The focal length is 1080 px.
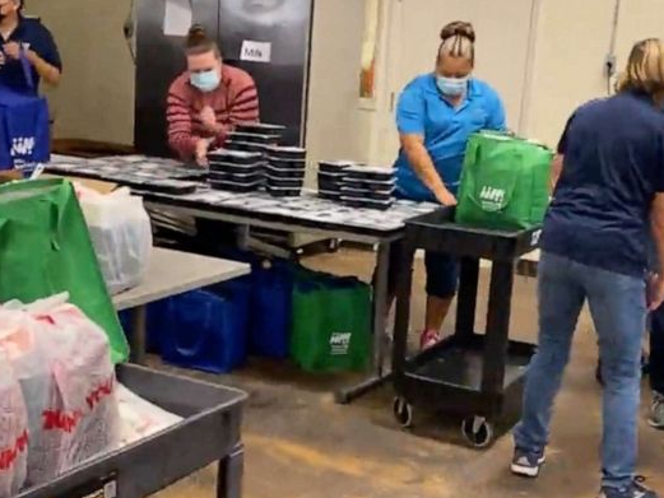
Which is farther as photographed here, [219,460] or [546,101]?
[546,101]

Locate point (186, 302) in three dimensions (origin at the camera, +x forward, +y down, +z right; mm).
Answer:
(3885, 194, -527)

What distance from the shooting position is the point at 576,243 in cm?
269

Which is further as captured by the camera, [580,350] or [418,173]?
[418,173]

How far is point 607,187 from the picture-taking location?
260cm

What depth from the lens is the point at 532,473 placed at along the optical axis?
277cm

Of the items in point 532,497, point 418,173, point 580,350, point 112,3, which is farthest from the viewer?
point 112,3

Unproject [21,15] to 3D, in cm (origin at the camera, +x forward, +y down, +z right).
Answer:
(433, -95, -127)

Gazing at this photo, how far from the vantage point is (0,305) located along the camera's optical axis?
68.1 inches

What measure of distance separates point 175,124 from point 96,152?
6.08 feet

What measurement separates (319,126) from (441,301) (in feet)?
6.20

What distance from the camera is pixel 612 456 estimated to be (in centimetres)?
269

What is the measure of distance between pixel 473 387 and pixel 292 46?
2567mm

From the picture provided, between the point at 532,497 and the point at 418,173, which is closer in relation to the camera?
the point at 532,497

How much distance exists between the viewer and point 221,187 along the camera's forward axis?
12.7ft

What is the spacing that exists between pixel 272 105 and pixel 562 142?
292 centimetres

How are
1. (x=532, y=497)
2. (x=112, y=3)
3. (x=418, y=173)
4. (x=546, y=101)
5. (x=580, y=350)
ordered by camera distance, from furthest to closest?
1. (x=112, y=3)
2. (x=546, y=101)
3. (x=418, y=173)
4. (x=580, y=350)
5. (x=532, y=497)

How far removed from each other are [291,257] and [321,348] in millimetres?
606

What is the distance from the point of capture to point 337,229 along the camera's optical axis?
347cm

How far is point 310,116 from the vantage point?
5570 mm

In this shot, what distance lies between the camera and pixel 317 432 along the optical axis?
3343 millimetres

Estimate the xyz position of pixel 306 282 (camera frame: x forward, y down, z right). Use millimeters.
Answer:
(3958, 122, -95)

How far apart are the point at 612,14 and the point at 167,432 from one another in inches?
161
